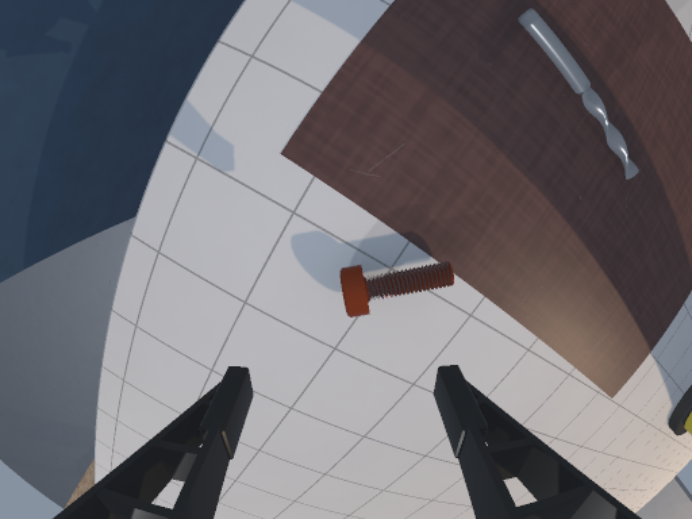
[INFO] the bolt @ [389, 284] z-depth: 14.5 cm
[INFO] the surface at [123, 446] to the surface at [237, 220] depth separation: 5.8 cm
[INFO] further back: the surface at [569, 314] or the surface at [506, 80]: The surface at [569, 314]
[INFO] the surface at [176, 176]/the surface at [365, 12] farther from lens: The surface at [176, 176]
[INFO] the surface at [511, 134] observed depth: 13.8 cm
